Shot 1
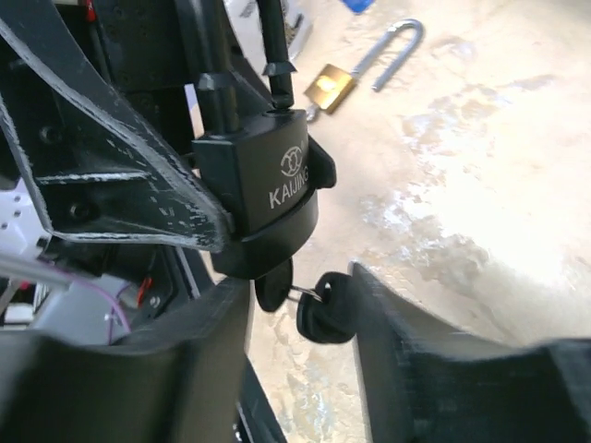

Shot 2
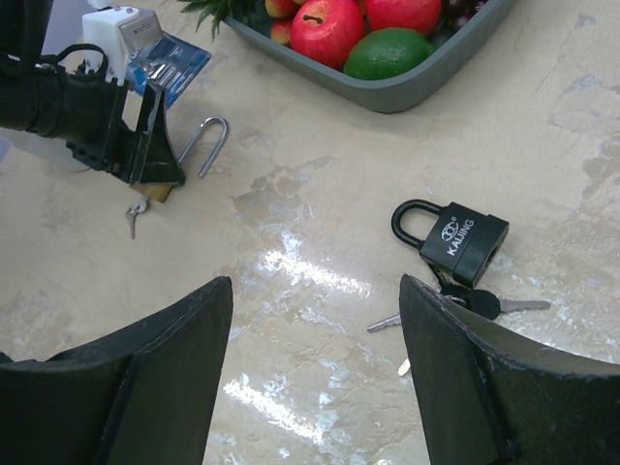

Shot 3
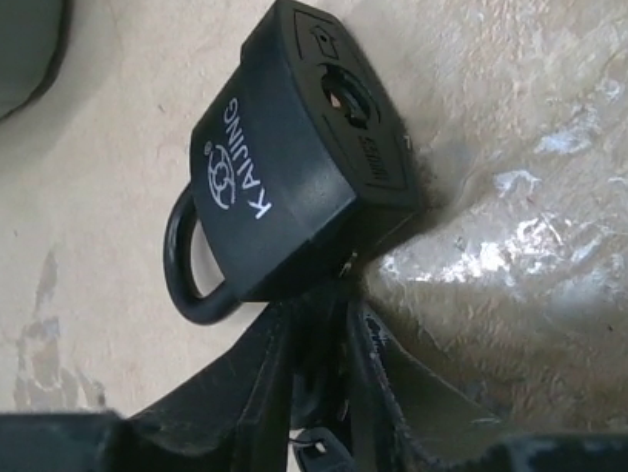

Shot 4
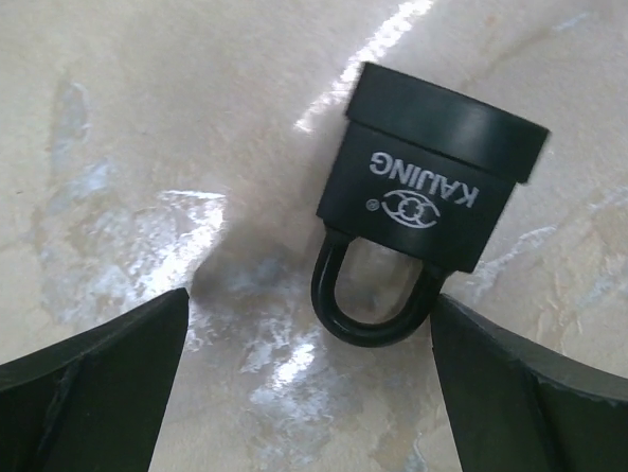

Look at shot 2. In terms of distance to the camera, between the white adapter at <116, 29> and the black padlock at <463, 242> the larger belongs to the white adapter.
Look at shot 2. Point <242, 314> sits 365 millimeters from the camera.
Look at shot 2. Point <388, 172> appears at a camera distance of 363 millimeters.
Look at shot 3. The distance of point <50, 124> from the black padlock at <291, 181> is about 173 millimeters.
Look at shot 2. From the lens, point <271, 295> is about 362 millimeters away.
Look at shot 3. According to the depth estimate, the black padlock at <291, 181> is 124 millimeters from the camera.
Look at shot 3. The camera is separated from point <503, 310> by 127 millimeters.
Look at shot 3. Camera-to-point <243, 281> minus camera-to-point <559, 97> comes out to 24 millimeters.
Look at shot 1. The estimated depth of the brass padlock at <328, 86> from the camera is 408 millimeters.
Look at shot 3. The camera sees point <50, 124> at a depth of 256 millimeters.
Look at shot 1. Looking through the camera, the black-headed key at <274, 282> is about 148 millimeters away.
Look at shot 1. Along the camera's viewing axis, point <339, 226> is 336 millimeters out.
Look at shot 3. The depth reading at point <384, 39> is 143 millimeters.
